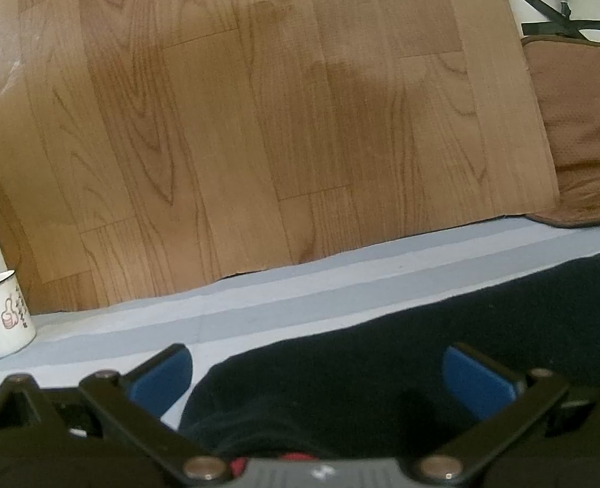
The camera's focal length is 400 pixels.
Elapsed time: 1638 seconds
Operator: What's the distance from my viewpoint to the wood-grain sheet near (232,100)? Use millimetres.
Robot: 424
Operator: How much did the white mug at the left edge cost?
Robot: The photo doesn't show what the mug cost, so I can't tell.
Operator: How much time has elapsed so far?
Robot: 1638 seconds
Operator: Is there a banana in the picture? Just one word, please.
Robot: No
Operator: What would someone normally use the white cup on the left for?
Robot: It's normally used for holding drinks.
